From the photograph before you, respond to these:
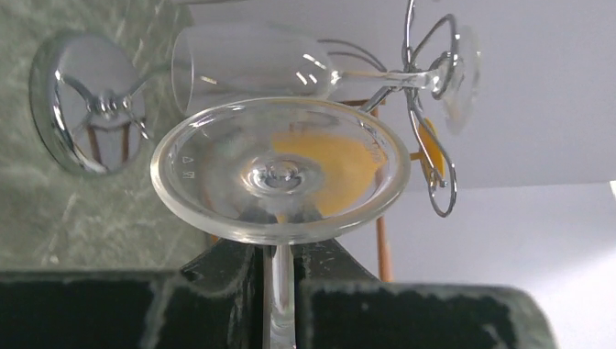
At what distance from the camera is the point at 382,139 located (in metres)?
0.114

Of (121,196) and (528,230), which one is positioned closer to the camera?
(121,196)

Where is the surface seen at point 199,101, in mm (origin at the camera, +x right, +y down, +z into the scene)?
(-70, -47, 254)

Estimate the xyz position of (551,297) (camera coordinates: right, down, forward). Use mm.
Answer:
(528, 265, 864)

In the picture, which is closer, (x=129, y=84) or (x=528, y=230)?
(x=129, y=84)

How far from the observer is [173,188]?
0.095 m

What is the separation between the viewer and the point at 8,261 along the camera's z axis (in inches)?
11.93

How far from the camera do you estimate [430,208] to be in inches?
40.31

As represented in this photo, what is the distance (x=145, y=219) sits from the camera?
1.605 ft

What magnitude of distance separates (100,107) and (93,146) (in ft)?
0.128

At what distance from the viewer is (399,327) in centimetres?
3.2

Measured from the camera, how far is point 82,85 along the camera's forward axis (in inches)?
14.19

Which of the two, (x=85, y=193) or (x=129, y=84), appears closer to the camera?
(x=85, y=193)

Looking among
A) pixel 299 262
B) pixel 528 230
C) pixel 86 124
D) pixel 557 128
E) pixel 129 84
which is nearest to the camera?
pixel 299 262

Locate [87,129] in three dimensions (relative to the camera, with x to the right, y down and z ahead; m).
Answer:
(-0.208, -0.042, 0.368)

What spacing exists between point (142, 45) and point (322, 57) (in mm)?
342

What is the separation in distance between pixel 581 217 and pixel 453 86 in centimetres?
92.5

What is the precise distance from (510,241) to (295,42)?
88.4cm

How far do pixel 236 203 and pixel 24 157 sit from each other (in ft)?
1.022

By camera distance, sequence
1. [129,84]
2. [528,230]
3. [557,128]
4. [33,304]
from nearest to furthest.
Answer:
[33,304], [129,84], [557,128], [528,230]

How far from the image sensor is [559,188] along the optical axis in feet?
3.269

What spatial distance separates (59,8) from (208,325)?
42.3 cm

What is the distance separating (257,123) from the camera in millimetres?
121
